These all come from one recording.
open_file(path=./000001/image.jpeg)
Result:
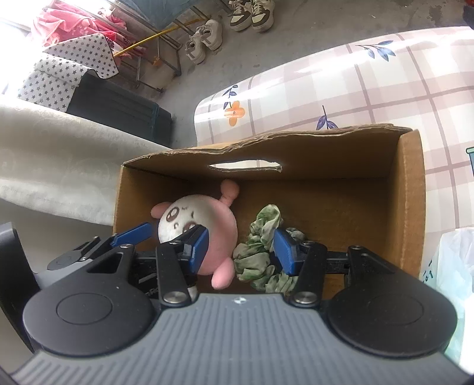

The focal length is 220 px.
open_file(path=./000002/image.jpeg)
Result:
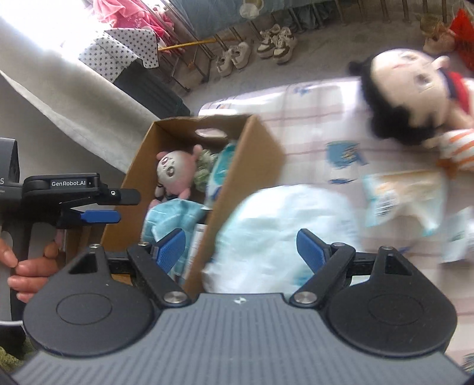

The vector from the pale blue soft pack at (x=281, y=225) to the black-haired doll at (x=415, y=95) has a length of 22.6cm.
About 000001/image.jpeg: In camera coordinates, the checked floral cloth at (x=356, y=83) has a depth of 19.8cm.
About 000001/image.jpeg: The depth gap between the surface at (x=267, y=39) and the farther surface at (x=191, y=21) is 24.3cm.
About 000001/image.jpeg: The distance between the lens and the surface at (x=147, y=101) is 94.1cm.
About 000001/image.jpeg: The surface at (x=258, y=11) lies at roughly 78.0cm from the camera.
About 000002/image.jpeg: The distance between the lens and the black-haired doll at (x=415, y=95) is 18.6cm.
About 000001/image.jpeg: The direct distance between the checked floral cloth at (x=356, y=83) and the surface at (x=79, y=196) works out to 65.9cm.
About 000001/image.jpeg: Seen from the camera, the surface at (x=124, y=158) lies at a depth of 64.1cm.
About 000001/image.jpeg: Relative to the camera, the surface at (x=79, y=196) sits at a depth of 49.1cm.
